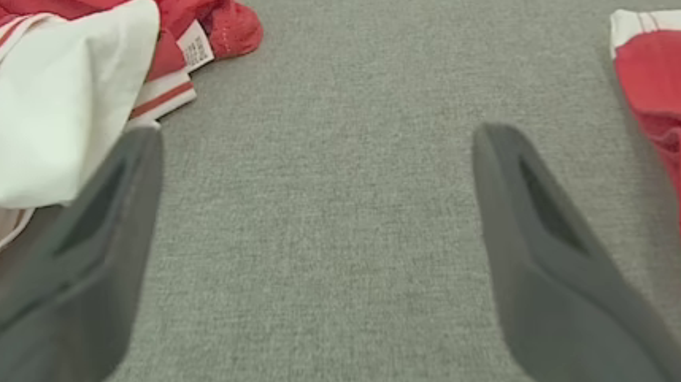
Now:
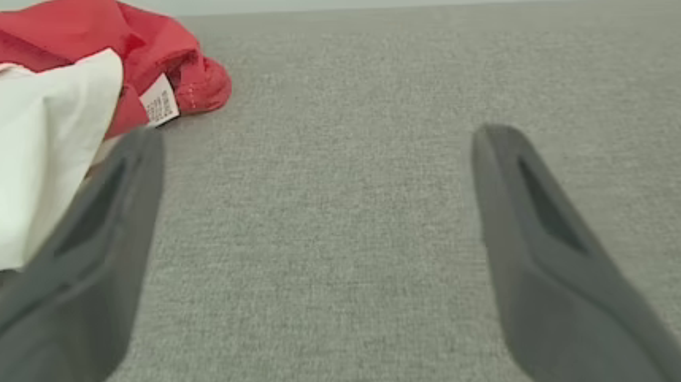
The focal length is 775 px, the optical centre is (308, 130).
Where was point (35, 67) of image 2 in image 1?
[71, 15]
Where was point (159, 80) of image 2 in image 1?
[192, 25]
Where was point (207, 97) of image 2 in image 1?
[240, 40]
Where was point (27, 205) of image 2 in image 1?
[77, 142]
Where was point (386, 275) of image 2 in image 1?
[430, 197]
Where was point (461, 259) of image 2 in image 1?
hidden
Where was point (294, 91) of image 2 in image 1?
[326, 31]
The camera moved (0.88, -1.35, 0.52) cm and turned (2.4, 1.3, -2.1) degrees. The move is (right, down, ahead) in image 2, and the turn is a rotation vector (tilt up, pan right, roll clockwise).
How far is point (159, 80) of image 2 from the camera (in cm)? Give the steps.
Same point in image 1: (192, 25)
Lens distortion: small
Without the rotation = (192, 25) rotated by (-2.4, -1.3, 2.1) degrees = (178, 53)
Parallax in y = 53 - 80 = -27 px
Pixels from centre = 53 - 130 = -77 px
Depth = (focal length · move down - pixels from centre · move ahead) / parallax = (775 · (-1.35) - (-77) · 0.52) / (-27) = (-1046.25 - (-40.04)) / (-27) = -1006.21 / (-27) = 37.3 cm
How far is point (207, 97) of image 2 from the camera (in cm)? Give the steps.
Same point in image 1: (240, 40)
Lens distortion: small
Without the rotation = (240, 40) rotated by (-2.4, -1.3, 2.1) degrees = (225, 70)
Parallax in y = 70 - 97 = -27 px
Pixels from centre = 70 - 130 = -60 px
Depth = (focal length · move down - pixels from centre · move ahead) / parallax = (775 · (-1.35) - (-60) · 0.52) / (-27) = (-1046.25 - (-31.2)) / (-27) = -1015.05 / (-27) = 37.6 cm
